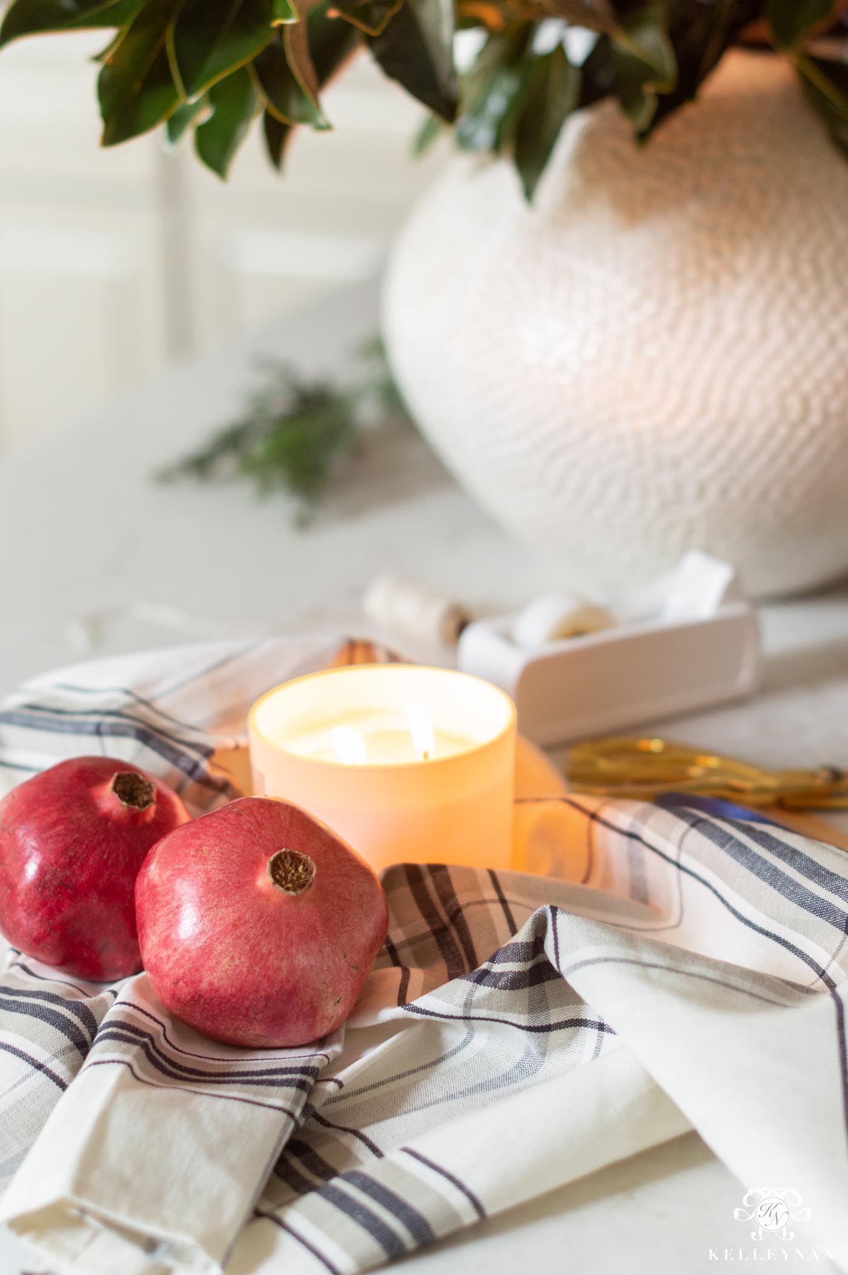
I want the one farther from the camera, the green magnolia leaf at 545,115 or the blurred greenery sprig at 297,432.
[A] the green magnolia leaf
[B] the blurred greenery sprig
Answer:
B
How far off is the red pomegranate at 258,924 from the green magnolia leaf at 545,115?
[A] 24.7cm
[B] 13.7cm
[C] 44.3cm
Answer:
C
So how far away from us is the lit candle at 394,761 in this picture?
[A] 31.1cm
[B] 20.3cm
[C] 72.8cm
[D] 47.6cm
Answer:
C
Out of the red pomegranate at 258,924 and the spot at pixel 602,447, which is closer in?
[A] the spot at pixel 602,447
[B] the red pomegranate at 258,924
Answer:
B
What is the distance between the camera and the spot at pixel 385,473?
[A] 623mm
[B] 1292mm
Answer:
B
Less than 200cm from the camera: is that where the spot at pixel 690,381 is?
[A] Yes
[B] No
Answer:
A
